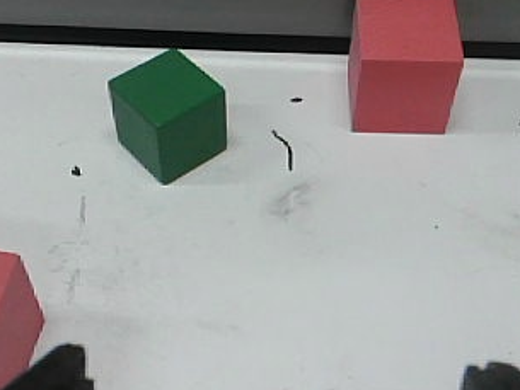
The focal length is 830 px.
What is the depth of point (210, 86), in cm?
46.5
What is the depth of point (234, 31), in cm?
55.7
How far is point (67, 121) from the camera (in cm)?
51.1
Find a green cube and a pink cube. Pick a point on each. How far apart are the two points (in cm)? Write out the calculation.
Green cube: pixel (166, 101), depth ≈ 45.6 cm
Pink cube: pixel (404, 67), depth ≈ 47.2 cm
Offset across the image ≈ 13.4 cm
Depth offset = 47.2 - 45.6 = 1.6 cm
Total distance = √(offset across the image² + depth offset²) = √(13.4² + 1.6²) = 13.5 cm
